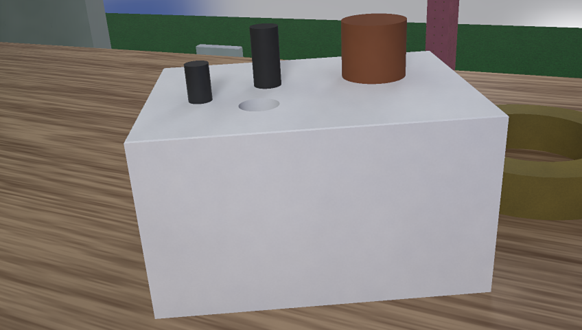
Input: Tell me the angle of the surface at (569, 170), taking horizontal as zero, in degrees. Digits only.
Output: 0
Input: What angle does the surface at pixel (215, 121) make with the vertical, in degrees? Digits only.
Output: 90
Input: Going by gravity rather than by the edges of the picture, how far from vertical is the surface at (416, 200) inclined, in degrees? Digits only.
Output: 0
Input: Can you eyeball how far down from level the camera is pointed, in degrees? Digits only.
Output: 24
